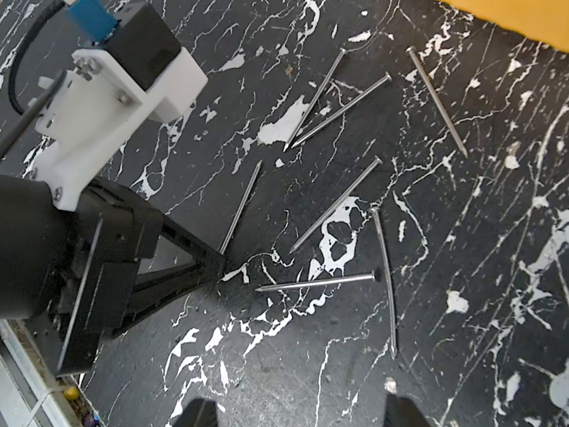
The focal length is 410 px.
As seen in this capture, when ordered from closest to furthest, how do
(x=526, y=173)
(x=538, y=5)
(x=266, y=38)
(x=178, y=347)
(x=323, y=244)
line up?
(x=538, y=5), (x=526, y=173), (x=323, y=244), (x=178, y=347), (x=266, y=38)

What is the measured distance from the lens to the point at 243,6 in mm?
323

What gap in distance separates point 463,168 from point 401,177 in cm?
3.4

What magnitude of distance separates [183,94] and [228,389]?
15.9cm

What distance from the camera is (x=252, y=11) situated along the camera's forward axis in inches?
12.50

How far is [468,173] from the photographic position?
21.5 centimetres

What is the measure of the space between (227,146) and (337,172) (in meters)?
0.089

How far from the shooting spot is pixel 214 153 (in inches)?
11.69

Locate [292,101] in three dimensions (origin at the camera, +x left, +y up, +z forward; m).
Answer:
(-0.006, 0.073, 0.278)

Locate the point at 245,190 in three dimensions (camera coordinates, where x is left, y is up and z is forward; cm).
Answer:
(2.6, 1.5, 27.7)

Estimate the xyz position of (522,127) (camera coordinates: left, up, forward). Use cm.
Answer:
(-12.7, 4.3, 20.8)

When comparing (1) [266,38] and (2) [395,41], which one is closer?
(2) [395,41]

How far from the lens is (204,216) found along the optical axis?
287 mm

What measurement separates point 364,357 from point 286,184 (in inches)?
4.26

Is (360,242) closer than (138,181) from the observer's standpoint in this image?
Yes

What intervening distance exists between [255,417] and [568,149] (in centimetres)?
21.2

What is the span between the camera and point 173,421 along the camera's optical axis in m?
0.257

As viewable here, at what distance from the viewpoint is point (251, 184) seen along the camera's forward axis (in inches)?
10.85

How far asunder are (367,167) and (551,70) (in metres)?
0.110

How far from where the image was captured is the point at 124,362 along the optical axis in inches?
11.23

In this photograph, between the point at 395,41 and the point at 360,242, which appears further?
the point at 395,41

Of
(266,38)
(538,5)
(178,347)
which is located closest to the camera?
(538,5)

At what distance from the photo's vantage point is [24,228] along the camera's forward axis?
0.180 metres
